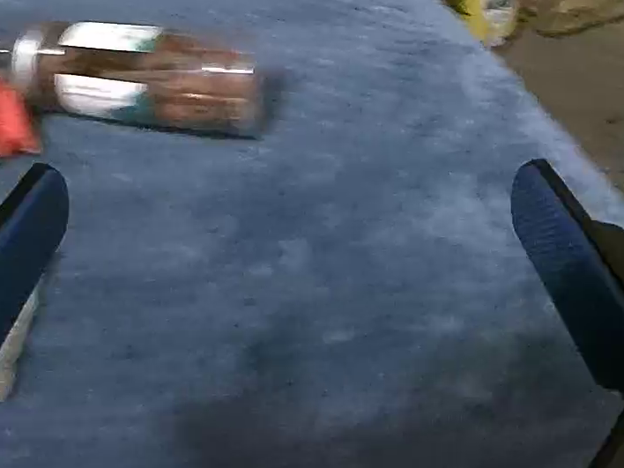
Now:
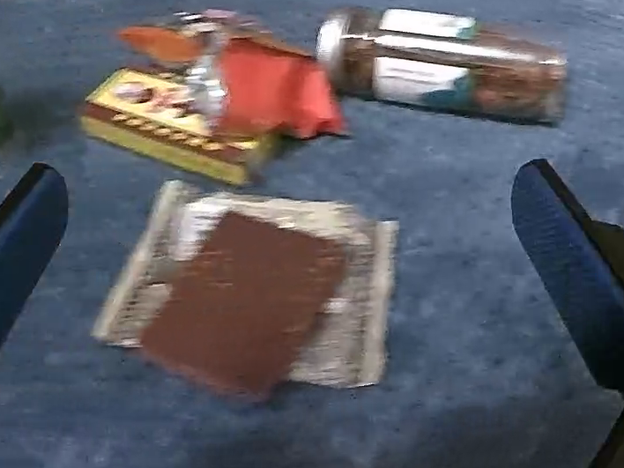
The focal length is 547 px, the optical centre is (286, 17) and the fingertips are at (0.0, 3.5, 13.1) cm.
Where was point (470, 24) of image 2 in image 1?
[152, 35]
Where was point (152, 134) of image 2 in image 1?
out of view
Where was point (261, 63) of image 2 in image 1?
out of view
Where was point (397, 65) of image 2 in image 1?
[77, 82]
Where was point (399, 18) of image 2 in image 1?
[87, 31]
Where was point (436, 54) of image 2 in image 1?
[116, 68]
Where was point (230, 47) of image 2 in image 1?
out of view
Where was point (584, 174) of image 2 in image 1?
[273, 197]
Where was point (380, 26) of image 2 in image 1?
[67, 41]
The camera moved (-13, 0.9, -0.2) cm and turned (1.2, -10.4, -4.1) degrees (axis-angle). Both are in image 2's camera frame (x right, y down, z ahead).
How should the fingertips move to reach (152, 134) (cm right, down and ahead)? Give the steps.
In image 1: out of view, so can't triangulate
Depth by eye ≈ 30.1 cm
Right of the camera ≈ -7.7 cm
Down from the camera ≈ 6.7 cm
From the fingertips = (right, down, depth) − fingertips = (-7.7, 6.7, 30.1) − (0.0, 3.5, 13.1) = (-7.7, 3.2, 17.0) cm
Between the fingers? no
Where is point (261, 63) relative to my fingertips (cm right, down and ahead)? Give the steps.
In image 1: out of view, so can't triangulate
Depth by eye ≈ 29.3 cm
Right of the camera = (x − centre x) × depth / focal length = (261 − 286) × 29.3 / 547 = -1.3 cm
Down from the camera = (y − centre y) × depth / focal length = (63 − 17) × 29.3 / 547 = 2.5 cm
From the fingertips = (right, down, depth) − fingertips = (-1.3, 2.5, 29.3) − (0.0, 3.5, 13.1) = (-1.3, -1.0, 16.2) cm
Between the fingers? no
